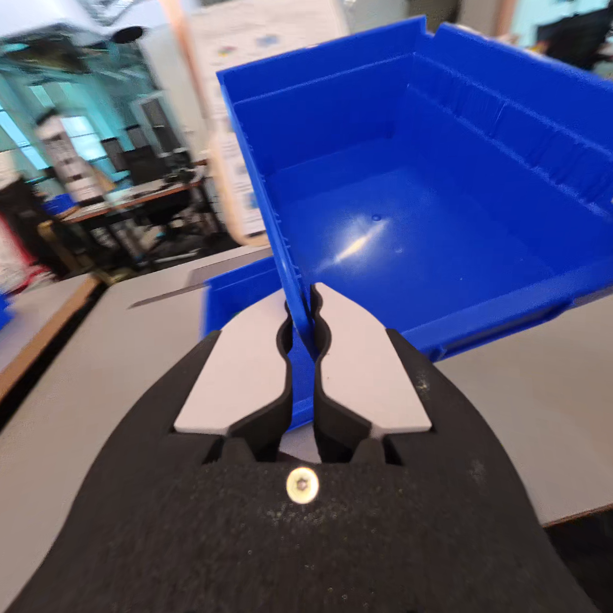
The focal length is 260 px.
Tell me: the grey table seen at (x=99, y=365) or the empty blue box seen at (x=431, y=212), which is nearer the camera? the empty blue box
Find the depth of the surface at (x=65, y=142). around 93.4 cm
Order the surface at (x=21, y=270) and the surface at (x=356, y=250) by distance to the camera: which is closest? the surface at (x=356, y=250)
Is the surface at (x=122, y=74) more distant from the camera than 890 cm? no
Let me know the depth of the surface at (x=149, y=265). around 266.8 cm
